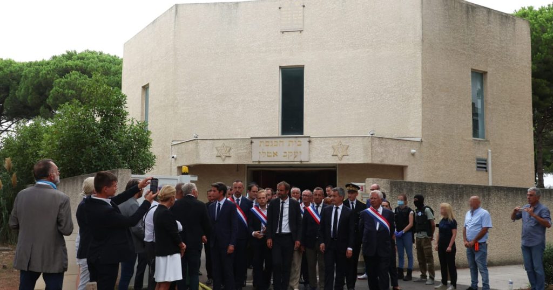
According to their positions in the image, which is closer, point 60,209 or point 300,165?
point 60,209

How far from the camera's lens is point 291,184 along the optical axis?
67.9ft

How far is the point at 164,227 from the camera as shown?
7996 mm

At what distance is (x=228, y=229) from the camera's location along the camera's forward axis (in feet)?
32.4

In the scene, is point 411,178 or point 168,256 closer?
point 168,256

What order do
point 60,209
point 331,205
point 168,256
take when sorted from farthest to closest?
point 331,205
point 168,256
point 60,209

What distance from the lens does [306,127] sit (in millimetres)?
19125

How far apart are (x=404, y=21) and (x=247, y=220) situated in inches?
419

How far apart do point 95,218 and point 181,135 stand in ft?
44.5

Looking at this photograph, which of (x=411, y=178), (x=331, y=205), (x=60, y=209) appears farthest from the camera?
(x=411, y=178)

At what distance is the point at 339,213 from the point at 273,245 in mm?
1357

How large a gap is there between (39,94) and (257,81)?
23.3m

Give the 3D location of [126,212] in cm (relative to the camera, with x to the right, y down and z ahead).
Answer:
(-235, 106, 886)

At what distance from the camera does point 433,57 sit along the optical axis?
18.7 m

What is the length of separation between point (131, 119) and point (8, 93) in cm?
2637

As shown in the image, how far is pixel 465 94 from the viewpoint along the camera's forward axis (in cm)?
1942

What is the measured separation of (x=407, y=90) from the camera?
18422mm

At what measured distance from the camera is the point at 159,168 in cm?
2136

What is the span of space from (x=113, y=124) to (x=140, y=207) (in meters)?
10.3

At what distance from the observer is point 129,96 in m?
23.7

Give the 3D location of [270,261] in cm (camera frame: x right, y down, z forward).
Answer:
(-12, 224, 1088)

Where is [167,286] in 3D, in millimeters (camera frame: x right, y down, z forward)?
(-1582, 2050, 8156)

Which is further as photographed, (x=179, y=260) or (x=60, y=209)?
(x=179, y=260)
